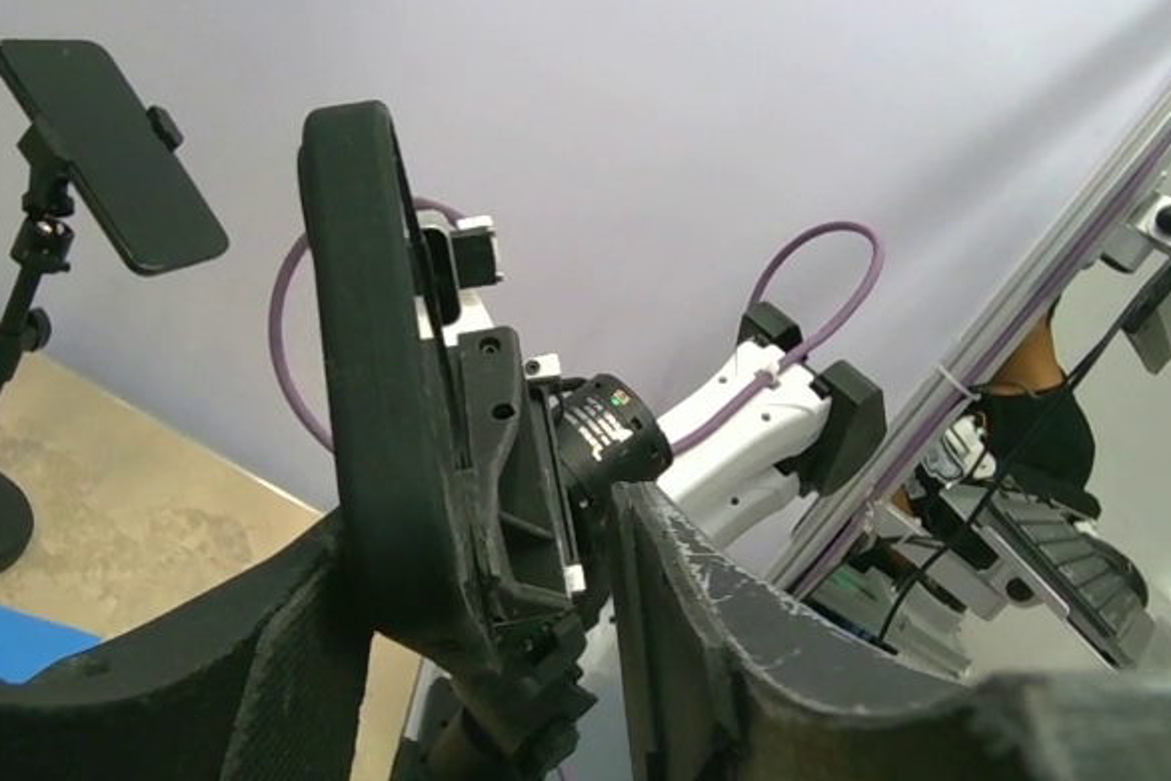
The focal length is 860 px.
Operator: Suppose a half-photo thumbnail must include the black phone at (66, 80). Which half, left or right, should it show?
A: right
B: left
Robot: B
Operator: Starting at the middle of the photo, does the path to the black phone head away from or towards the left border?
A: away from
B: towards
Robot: B
